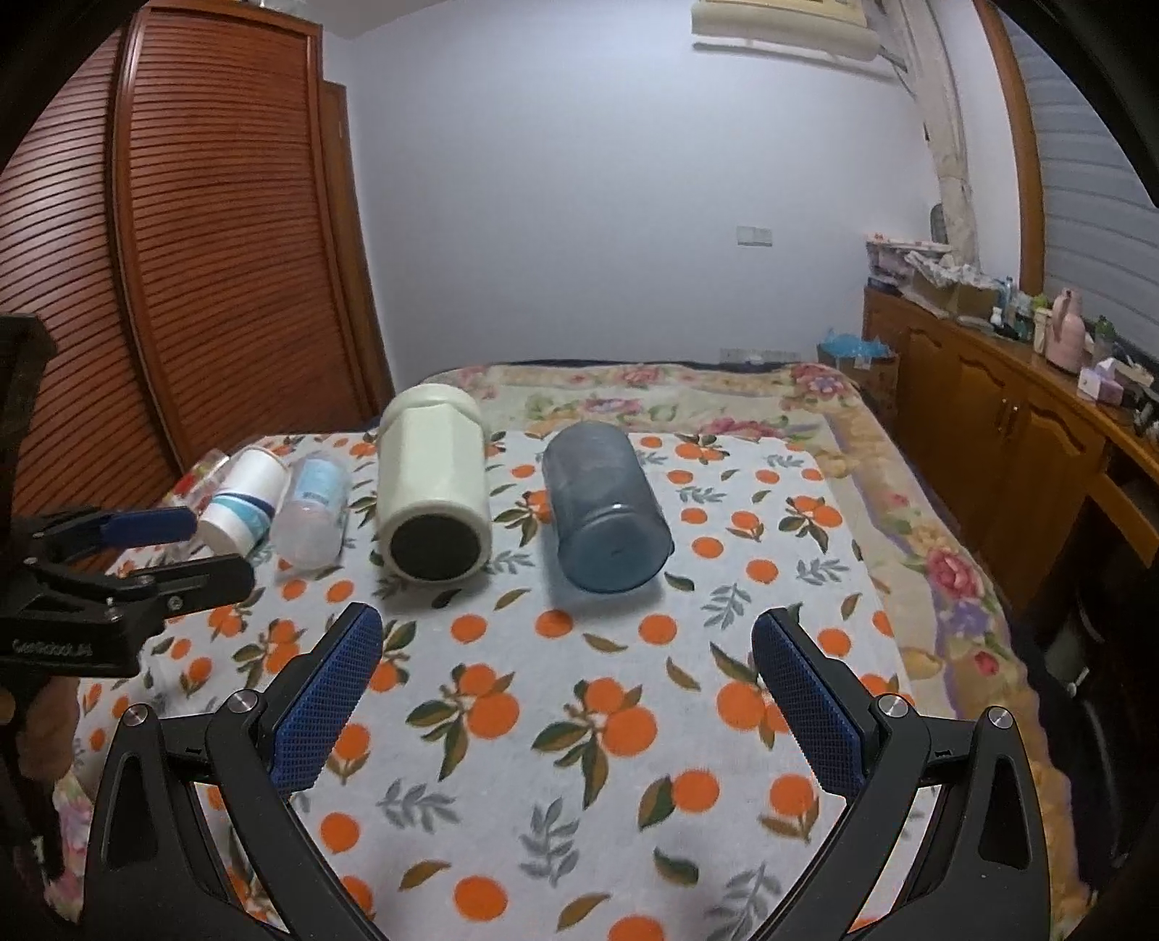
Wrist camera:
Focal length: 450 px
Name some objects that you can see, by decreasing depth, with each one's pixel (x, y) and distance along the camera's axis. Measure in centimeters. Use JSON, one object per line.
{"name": "blue plastic bag", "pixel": [843, 345], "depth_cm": 161.4}
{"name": "cardboard box", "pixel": [876, 381], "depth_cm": 149.4}
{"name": "white blue cup", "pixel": [241, 513], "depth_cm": 28.6}
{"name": "clear plastic bottle", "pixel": [307, 530], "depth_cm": 27.2}
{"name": "clear plastic bottle", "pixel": [614, 536], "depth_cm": 23.0}

